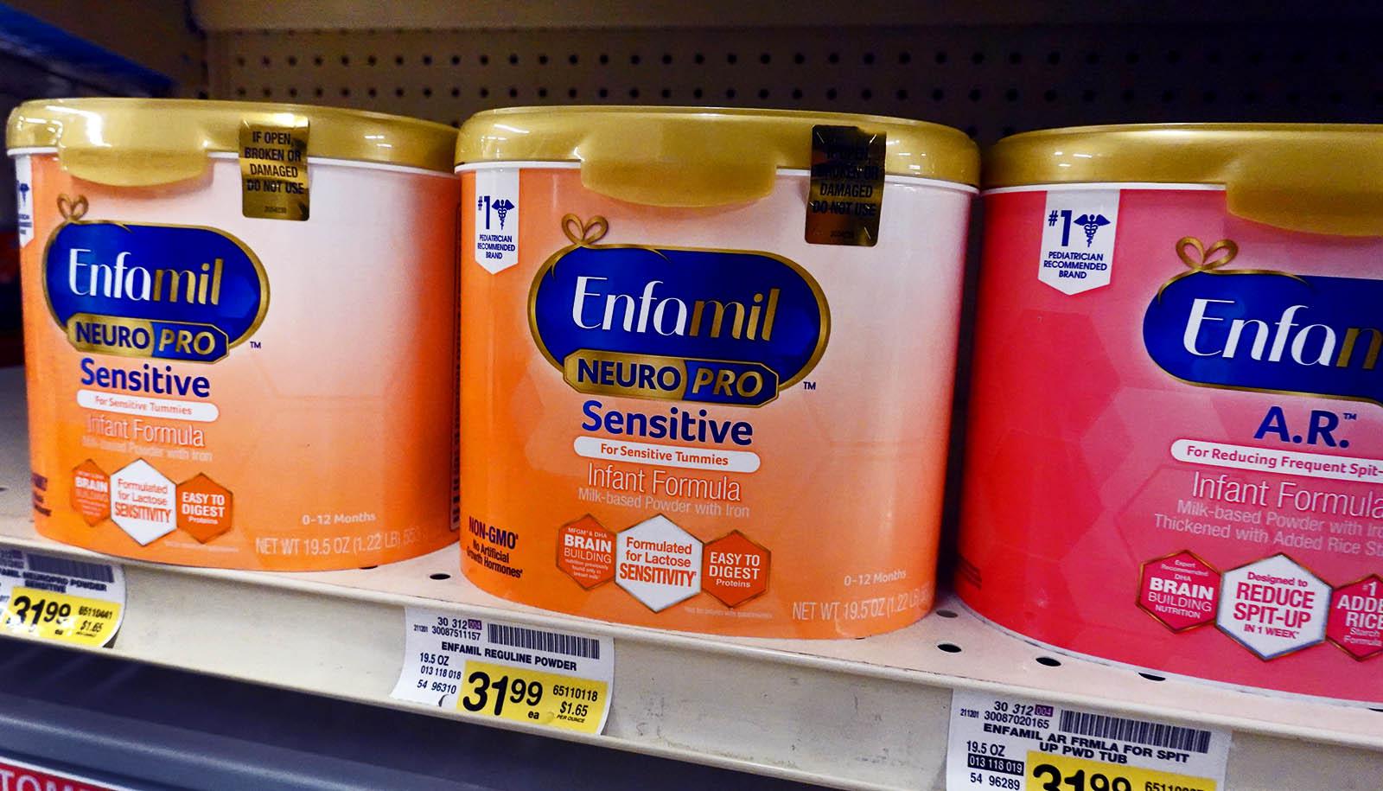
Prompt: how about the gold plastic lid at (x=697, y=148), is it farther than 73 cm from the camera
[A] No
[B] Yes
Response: [A]

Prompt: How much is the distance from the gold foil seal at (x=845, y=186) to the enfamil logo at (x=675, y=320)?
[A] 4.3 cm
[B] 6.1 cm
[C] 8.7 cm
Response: [B]

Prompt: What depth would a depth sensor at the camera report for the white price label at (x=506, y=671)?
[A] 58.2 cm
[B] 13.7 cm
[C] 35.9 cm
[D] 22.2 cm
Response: [C]

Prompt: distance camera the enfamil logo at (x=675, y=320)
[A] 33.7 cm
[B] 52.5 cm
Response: [A]

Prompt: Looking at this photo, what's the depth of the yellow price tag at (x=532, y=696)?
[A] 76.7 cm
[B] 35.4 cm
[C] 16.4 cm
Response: [B]

